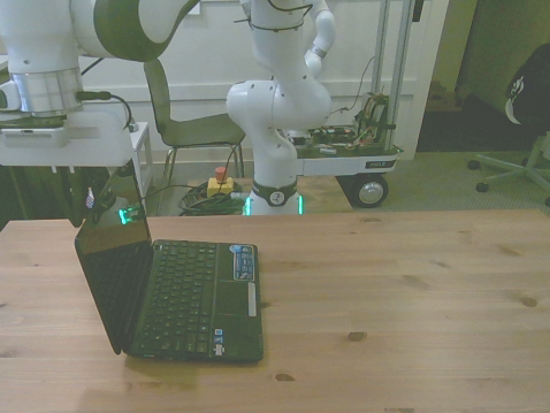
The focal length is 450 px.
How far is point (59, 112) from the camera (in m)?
0.585
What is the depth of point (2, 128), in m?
0.618
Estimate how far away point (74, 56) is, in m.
0.575
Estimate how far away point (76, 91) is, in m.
0.582
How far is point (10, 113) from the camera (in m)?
0.592
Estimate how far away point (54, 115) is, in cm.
58.4
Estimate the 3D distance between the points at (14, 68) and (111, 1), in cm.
14.4
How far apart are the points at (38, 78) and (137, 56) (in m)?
0.123
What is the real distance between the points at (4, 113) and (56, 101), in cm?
8.5
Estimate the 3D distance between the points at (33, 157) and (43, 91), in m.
0.106
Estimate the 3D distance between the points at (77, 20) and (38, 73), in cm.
8.6
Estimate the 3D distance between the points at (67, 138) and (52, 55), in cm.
10.4
